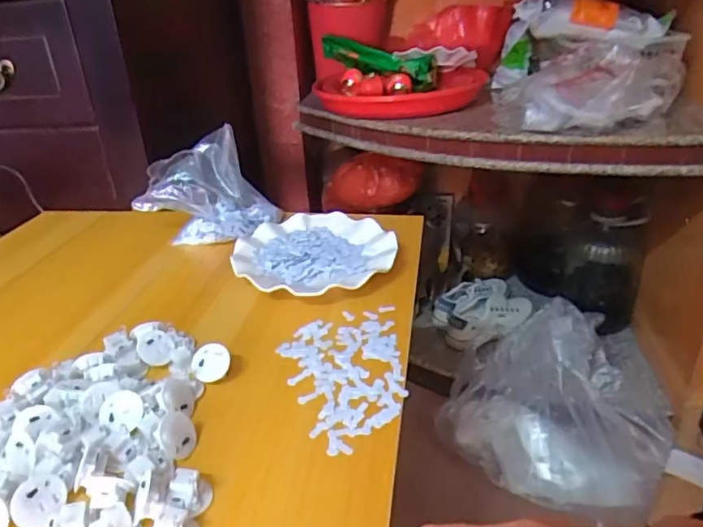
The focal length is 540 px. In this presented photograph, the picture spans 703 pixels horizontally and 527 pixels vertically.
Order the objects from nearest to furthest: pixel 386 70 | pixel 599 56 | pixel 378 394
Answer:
pixel 378 394 < pixel 599 56 < pixel 386 70

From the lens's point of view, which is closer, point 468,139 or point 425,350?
point 468,139

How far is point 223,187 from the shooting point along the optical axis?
2.338 feet

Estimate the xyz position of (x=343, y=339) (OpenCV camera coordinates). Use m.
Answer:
(-0.008, 0.069, 0.498)

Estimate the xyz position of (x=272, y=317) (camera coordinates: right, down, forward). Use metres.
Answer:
(-0.079, 0.054, 0.539)

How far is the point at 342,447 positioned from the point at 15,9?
70.6 cm

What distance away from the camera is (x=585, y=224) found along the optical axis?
125.3cm

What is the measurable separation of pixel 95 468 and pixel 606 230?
3.677ft

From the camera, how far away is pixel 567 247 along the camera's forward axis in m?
1.323

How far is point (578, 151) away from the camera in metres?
0.867

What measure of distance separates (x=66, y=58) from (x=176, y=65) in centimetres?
31.9

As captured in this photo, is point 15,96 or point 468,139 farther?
point 468,139

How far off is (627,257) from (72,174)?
1106 mm

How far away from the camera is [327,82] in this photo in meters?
1.186

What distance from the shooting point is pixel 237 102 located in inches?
46.37

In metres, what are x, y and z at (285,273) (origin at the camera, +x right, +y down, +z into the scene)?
(-0.074, 0.011, 0.589)

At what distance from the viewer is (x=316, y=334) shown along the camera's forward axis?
504 mm

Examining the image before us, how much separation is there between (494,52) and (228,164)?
807 mm

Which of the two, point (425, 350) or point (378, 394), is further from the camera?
point (425, 350)

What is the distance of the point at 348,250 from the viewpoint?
63.6cm

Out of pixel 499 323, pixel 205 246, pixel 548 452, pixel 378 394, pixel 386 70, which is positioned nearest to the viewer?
pixel 378 394

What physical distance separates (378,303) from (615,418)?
64.8 centimetres

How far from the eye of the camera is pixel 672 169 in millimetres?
854
